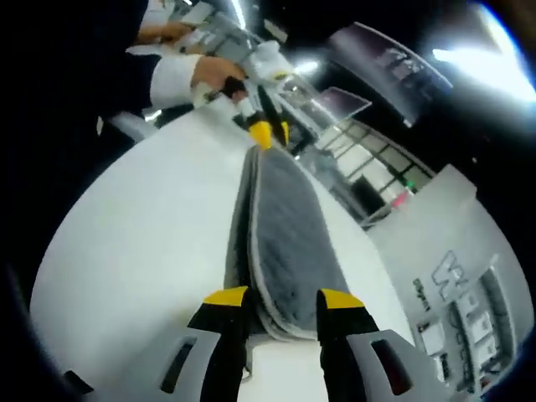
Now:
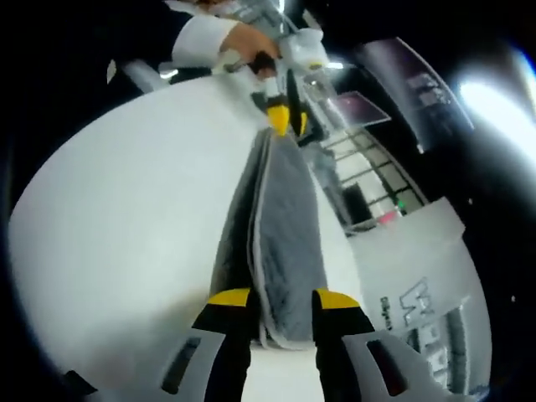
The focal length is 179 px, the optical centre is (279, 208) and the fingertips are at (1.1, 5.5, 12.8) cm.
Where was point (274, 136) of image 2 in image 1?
[261, 151]
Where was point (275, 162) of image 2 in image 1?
[266, 174]
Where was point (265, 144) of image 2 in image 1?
[254, 160]
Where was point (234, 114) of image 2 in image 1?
[216, 140]
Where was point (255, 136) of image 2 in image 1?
[245, 156]
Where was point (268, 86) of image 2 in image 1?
[243, 107]
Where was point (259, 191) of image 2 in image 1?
[253, 203]
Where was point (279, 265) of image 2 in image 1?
[283, 263]
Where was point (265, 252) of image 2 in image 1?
[265, 254]
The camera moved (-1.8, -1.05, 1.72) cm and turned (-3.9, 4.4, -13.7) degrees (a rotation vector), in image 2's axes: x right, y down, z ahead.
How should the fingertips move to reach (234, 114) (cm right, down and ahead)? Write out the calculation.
In image 1: (216, 140)
Lens distortion: too large to triangulate
Depth: about 24.1 cm
Right of the camera: about -7.0 cm
Down from the camera: about -14.5 cm
Offset = (right, down, depth) - fingertips = (-7.0, -14.5, 24.1) - (1.1, 5.5, 12.8) = (-8.1, -20.0, 11.3) cm
Is that point where the fingertips would close? no
